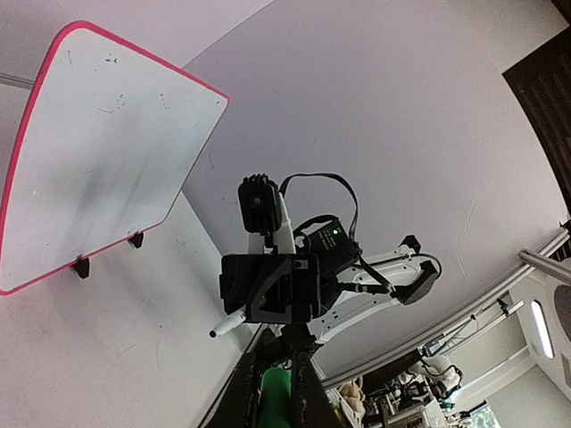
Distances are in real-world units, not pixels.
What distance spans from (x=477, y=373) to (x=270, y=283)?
6.010 meters

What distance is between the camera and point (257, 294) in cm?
23.0

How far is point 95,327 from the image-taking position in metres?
0.354

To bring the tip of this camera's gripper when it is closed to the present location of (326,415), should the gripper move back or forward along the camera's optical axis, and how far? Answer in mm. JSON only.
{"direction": "back", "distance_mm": 35}

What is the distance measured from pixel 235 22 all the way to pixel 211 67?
0.510 ft

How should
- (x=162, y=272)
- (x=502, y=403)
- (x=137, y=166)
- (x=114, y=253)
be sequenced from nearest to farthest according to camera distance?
1. (x=137, y=166)
2. (x=114, y=253)
3. (x=162, y=272)
4. (x=502, y=403)

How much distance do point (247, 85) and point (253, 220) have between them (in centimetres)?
63.7

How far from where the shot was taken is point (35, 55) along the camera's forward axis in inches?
17.14

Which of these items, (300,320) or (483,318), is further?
(483,318)

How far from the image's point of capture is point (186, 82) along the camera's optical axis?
0.374m

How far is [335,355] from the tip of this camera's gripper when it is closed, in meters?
0.833

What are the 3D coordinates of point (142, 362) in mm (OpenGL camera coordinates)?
(-206, -233, -389)

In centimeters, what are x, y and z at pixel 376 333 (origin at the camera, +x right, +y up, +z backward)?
(27.9, -35.4, -78.7)

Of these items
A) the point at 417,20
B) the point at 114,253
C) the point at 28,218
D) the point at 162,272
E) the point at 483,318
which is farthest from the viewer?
the point at 483,318

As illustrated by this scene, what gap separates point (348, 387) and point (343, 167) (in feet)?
3.802

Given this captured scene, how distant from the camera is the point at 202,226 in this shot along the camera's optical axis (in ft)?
2.707

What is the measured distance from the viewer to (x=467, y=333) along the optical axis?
2.594 meters

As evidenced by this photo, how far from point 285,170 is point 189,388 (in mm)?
572

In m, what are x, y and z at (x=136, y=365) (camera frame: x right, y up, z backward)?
(-0.210, -0.233, -0.378)

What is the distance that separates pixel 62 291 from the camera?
0.337 metres

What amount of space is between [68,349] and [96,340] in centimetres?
5.3

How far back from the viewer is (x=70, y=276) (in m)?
0.364

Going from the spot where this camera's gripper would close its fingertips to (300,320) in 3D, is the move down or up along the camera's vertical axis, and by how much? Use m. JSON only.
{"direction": "down", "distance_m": 0.057}

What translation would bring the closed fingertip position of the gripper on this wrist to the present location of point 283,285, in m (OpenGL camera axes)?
(0.005, -0.021, -0.188)

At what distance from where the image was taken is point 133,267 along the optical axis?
19.60 inches

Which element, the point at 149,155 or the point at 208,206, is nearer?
the point at 149,155

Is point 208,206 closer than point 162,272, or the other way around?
point 162,272
